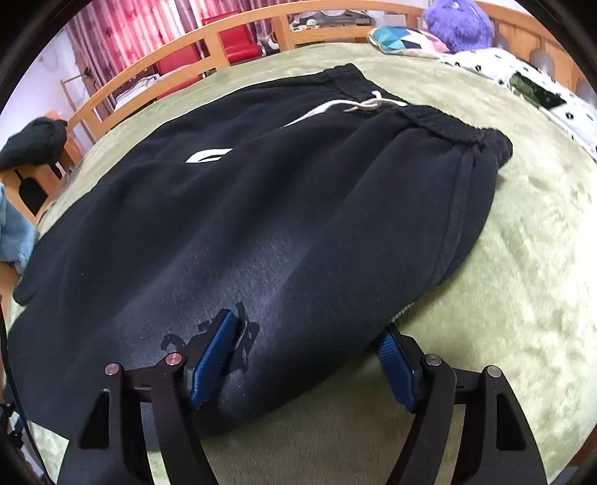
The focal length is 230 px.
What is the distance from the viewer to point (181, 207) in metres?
0.15

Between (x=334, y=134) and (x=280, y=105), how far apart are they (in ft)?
0.47

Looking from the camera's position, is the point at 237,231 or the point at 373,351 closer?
the point at 373,351

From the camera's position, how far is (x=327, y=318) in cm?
8.7

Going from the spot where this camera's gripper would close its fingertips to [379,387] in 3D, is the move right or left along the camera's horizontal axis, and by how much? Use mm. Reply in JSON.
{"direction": "right", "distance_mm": 34}

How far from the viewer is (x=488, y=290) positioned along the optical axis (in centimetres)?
9.8

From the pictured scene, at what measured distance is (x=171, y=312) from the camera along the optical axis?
0.395 feet

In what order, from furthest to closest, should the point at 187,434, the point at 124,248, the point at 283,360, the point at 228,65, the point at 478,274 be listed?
the point at 228,65
the point at 124,248
the point at 478,274
the point at 283,360
the point at 187,434

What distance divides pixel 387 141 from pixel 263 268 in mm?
131

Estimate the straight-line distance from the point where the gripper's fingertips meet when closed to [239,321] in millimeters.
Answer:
38

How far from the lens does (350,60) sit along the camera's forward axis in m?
0.47

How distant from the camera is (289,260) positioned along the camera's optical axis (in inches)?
4.84

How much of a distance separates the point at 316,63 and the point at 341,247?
64.3 cm

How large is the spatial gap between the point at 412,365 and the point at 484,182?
121mm

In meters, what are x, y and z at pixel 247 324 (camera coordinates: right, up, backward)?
(-0.028, -0.035, -0.110)

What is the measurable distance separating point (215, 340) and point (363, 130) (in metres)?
0.18

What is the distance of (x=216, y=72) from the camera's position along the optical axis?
64.9 cm

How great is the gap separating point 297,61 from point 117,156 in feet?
1.94

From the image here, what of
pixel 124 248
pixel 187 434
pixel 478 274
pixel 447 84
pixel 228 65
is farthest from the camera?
pixel 228 65

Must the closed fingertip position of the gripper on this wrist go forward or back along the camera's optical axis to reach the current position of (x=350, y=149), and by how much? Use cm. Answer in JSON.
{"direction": "forward", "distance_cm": 2.4}

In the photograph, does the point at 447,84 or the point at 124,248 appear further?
the point at 447,84

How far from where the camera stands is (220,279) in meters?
0.12

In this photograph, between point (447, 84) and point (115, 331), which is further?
point (447, 84)

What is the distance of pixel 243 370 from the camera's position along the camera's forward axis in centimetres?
8.7

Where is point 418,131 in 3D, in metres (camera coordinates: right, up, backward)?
(0.093, 0.098, -0.149)

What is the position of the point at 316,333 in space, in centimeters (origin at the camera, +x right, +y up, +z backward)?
(0.5, -3.1, -8.6)

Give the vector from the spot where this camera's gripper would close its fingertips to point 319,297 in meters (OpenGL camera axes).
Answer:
(0.006, 0.019, 0.038)
